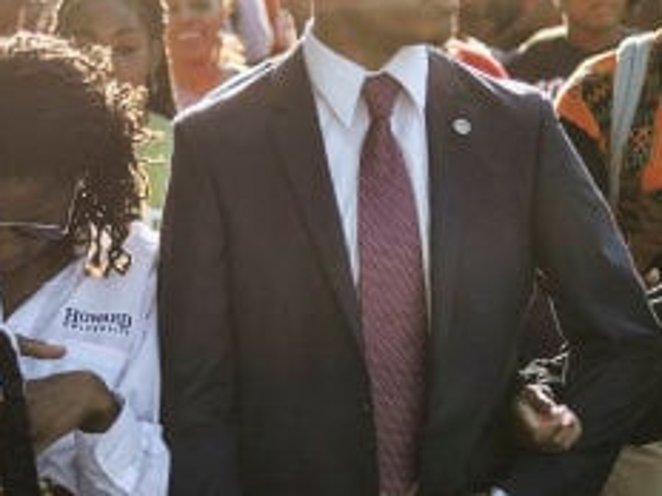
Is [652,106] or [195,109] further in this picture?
[652,106]

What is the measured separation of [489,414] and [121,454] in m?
0.70

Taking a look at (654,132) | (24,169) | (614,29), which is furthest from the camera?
(614,29)

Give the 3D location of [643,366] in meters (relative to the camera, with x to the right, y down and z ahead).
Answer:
(0.60, 0.23, 3.17)

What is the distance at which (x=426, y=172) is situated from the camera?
3.18 metres

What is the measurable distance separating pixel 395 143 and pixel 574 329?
497 mm

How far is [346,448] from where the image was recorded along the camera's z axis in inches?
120

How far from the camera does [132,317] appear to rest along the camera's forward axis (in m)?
3.16

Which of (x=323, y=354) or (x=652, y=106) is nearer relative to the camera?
(x=323, y=354)

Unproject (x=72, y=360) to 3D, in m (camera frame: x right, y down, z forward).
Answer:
(-0.46, 0.20, 2.96)

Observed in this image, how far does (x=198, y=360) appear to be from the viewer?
10.1ft

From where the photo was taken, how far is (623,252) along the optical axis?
321 cm

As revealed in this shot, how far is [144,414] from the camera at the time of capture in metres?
3.13

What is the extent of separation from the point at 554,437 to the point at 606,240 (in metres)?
0.43

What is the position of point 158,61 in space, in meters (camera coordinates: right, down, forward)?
(-0.58, -0.62, 5.57)

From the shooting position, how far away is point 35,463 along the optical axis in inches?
110

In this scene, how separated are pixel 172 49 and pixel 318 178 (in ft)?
11.6

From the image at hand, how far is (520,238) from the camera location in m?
3.19

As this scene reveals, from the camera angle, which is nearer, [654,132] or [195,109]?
[195,109]

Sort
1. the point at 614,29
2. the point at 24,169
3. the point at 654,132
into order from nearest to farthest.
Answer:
the point at 24,169, the point at 654,132, the point at 614,29

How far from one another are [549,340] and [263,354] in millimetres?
992

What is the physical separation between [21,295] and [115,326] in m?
0.19

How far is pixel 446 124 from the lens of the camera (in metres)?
3.18
